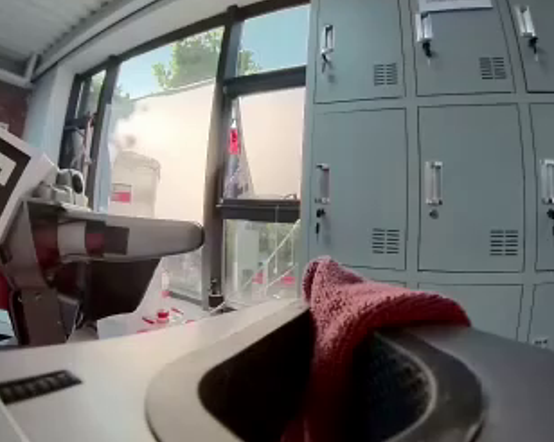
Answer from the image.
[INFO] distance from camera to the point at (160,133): 2.14 meters
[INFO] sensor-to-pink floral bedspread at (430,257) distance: not in this picture
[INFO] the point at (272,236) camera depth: 1.71 meters
